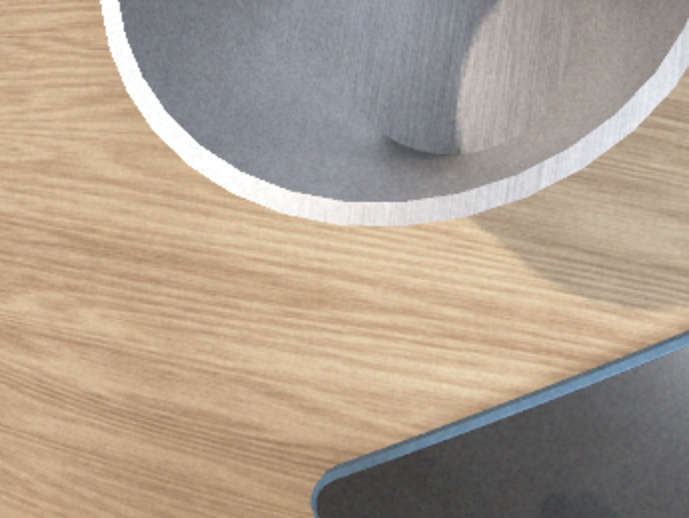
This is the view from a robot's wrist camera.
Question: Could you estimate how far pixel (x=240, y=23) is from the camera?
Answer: Approximately 125 mm

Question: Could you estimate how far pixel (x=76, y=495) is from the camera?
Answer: Approximately 202 mm

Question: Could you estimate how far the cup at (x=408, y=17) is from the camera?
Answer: Approximately 161 mm

